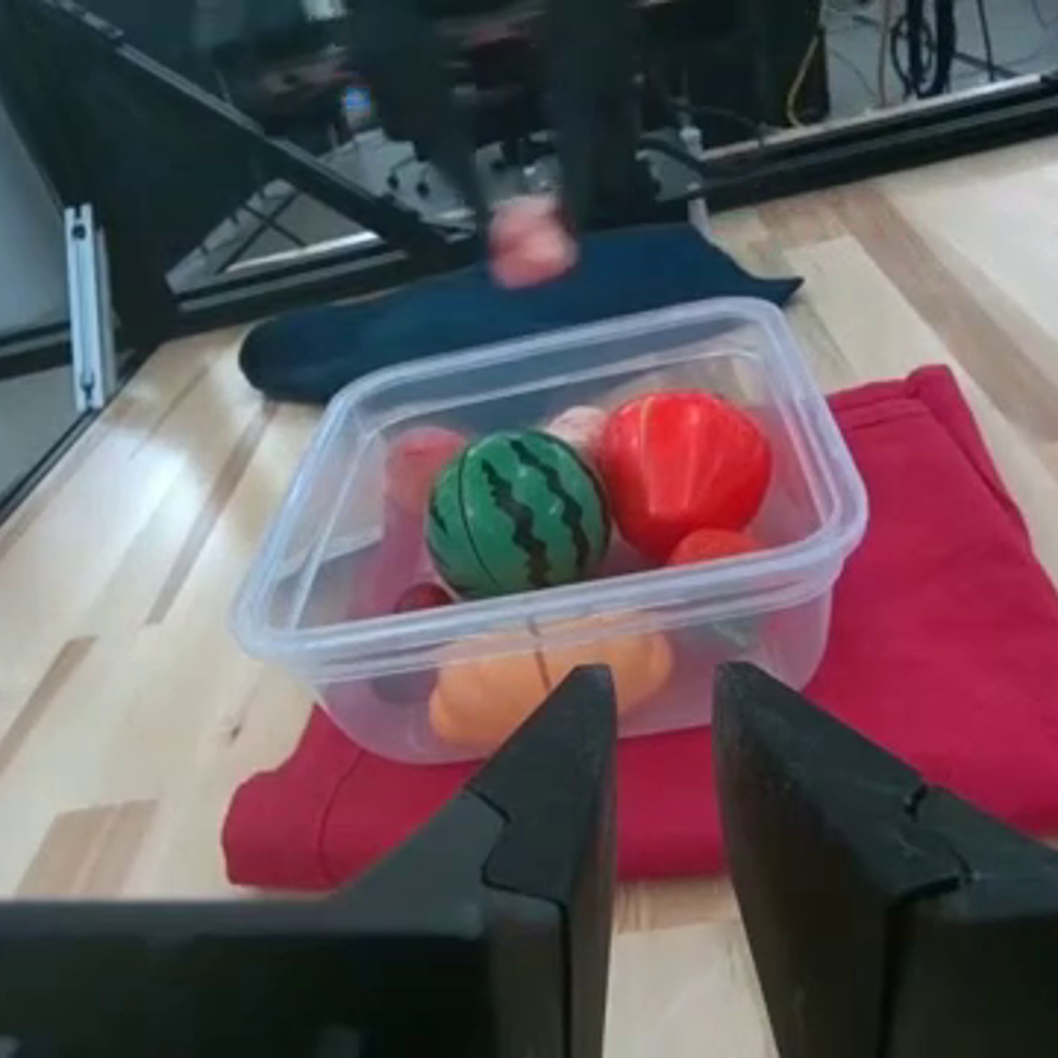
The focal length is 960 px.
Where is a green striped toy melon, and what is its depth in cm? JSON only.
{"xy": [515, 504], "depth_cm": 29.9}
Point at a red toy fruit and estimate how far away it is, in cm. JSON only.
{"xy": [683, 454], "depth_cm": 31.4}
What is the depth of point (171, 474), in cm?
51.5
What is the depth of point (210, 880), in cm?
27.6
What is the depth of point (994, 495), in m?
0.33
